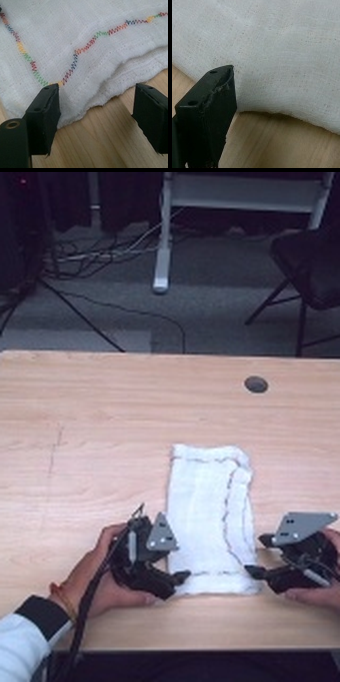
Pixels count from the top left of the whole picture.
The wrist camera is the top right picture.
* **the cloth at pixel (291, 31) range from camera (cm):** 10.8
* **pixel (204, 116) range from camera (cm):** 7.0
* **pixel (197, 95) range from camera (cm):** 7.5
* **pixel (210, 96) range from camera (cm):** 7.5
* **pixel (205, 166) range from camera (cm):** 7.5
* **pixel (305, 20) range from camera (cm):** 10.8
